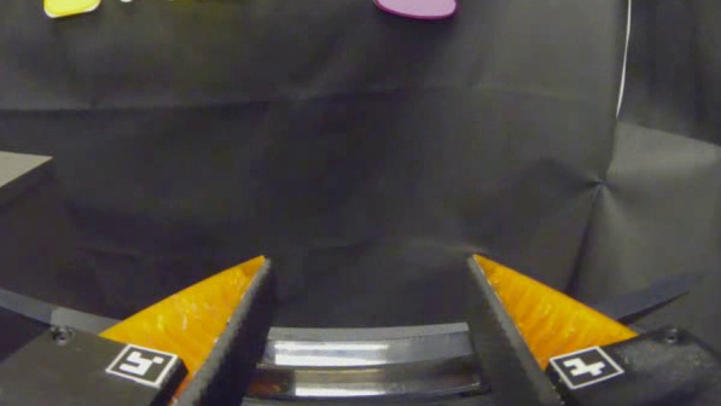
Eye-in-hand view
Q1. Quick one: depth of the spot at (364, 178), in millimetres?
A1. Roughly 673 mm from the viewpoint.

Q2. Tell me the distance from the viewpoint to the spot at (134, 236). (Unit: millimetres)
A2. Close to 666 mm.

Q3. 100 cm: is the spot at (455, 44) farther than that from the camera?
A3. No

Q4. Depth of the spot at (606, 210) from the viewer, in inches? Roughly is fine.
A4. Depth: 24 in.

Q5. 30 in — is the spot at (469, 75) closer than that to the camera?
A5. Yes

